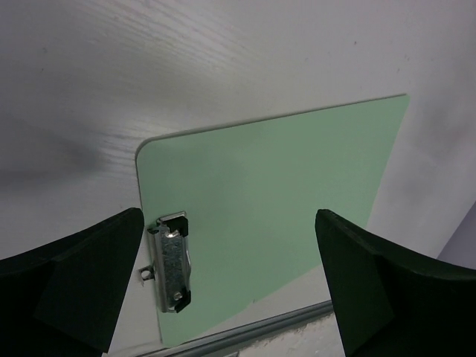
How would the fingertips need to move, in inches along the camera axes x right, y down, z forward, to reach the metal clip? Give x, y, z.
[-1.8, 0.9, 2.4]
